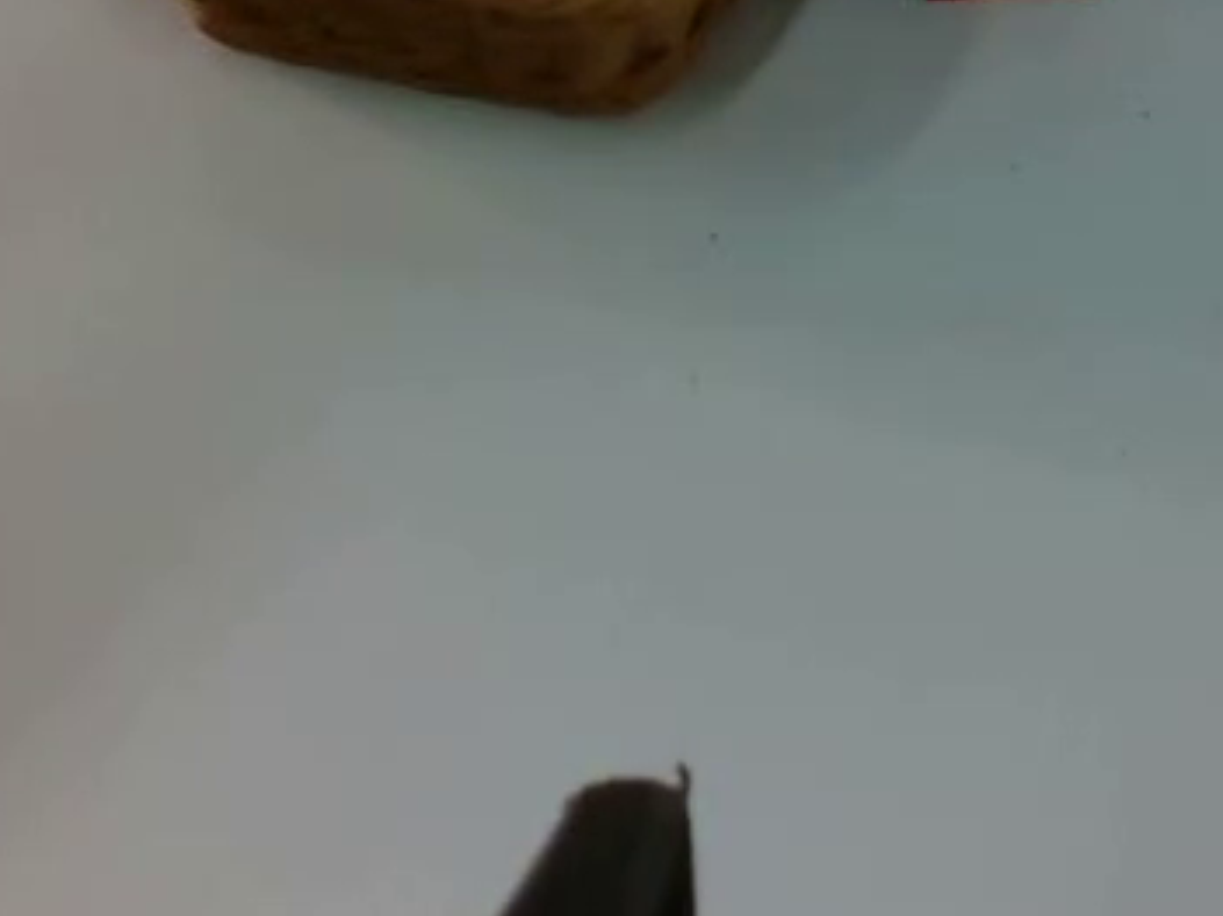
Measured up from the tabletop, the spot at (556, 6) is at 6.4 centimeters.
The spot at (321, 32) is 2.0 centimeters above the tabletop.
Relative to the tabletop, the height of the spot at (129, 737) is 0.0 centimeters.
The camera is 38.8 centimeters above the tabletop.
